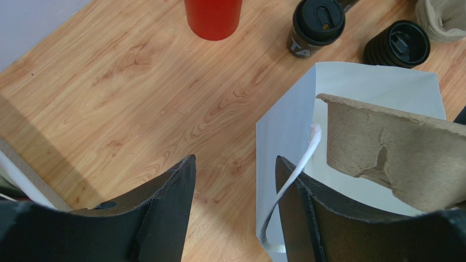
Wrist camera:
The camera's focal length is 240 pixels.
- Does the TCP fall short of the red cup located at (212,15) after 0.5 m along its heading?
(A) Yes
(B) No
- (B)
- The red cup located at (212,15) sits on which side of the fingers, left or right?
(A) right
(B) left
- (B)
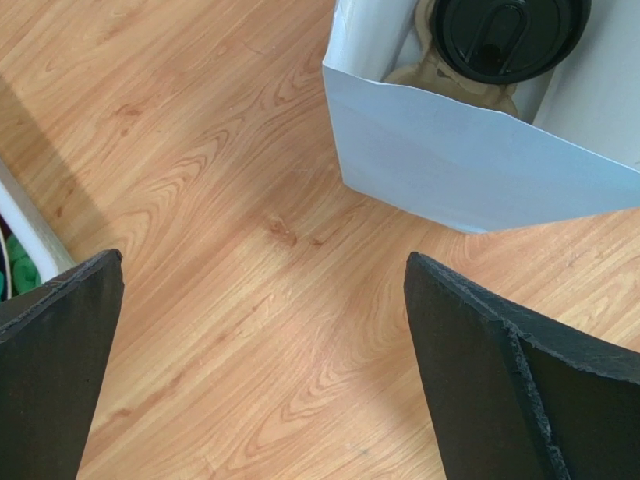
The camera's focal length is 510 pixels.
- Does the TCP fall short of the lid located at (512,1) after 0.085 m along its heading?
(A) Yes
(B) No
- (A)
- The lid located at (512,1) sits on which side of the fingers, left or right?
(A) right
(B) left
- (A)
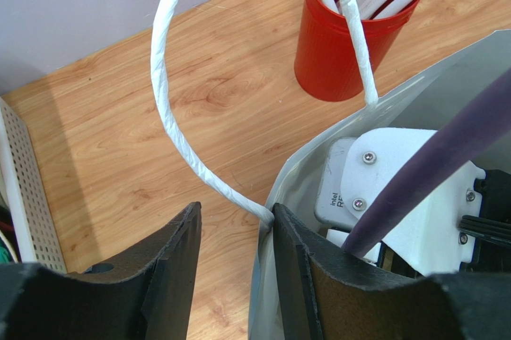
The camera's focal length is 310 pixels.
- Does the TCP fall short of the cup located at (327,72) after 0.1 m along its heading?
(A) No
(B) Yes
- (B)
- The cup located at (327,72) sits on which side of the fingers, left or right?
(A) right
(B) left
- (A)
